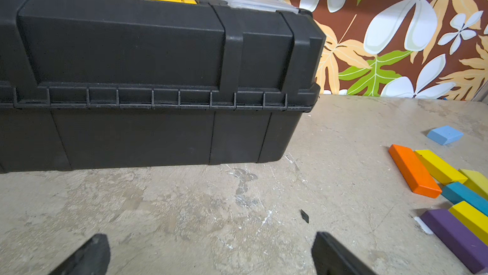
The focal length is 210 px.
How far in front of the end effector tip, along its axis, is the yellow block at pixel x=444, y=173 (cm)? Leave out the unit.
18.4
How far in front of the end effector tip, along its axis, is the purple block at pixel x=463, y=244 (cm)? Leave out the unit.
8.2
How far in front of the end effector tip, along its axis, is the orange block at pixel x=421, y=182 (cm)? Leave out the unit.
16.2
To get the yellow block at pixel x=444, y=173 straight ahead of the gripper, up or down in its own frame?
down
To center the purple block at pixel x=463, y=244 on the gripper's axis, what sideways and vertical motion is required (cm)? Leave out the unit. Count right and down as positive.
(+26.1, +11.6)
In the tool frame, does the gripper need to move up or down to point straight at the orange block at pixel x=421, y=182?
down
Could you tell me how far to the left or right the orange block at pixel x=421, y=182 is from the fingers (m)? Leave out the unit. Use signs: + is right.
+0.283
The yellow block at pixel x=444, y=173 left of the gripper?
no
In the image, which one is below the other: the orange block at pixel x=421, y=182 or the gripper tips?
the gripper tips
